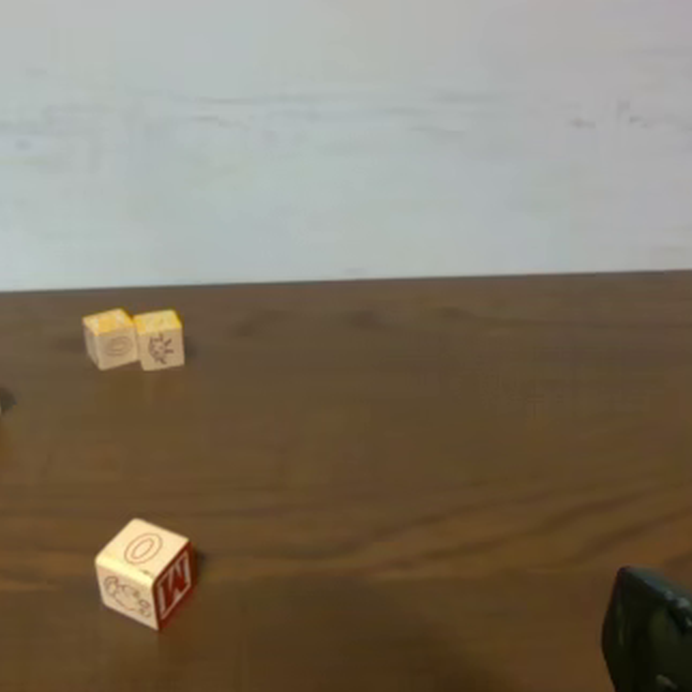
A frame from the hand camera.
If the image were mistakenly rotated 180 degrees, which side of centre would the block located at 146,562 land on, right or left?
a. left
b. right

b.

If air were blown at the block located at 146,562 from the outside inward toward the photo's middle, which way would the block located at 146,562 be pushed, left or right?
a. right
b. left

a.

